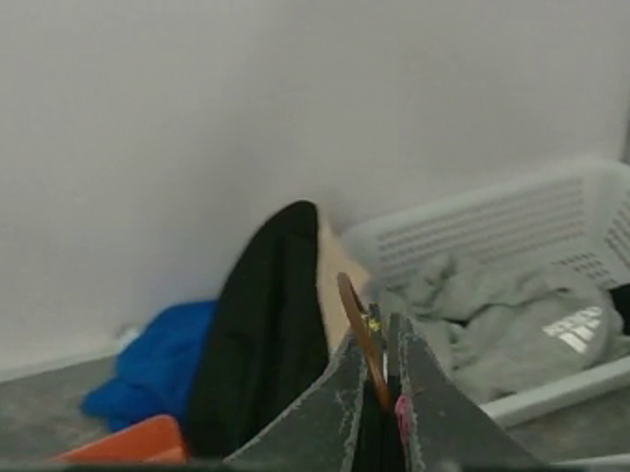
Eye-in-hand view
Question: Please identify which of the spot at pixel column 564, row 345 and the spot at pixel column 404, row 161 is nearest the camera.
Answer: the spot at pixel column 564, row 345

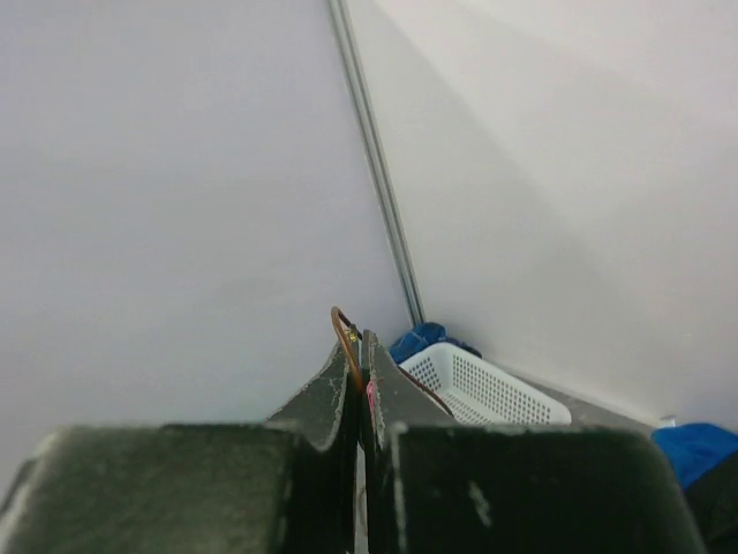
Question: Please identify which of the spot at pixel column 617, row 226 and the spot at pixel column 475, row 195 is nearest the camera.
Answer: the spot at pixel column 617, row 226

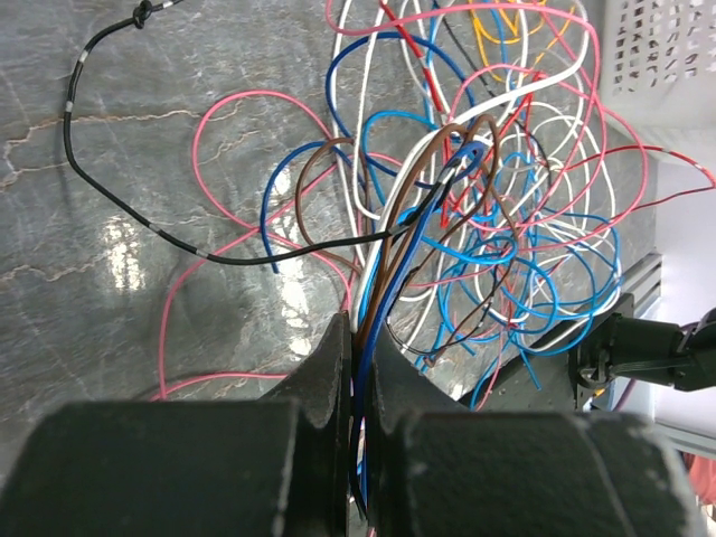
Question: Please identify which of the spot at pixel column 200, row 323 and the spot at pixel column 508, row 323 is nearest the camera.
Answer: the spot at pixel column 200, row 323

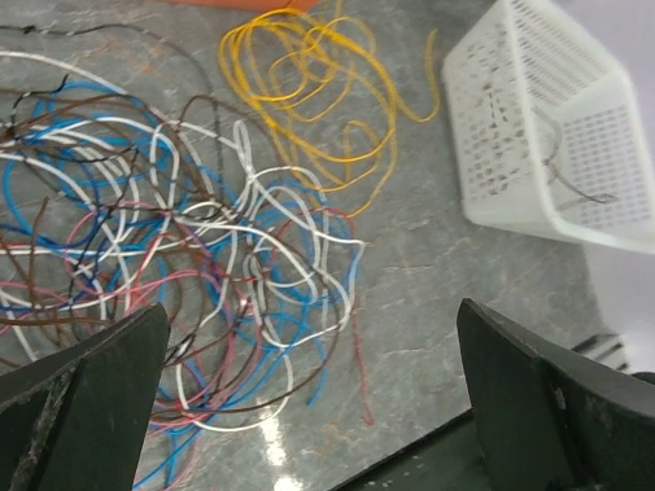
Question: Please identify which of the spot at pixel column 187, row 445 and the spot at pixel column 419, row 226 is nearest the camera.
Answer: the spot at pixel column 187, row 445

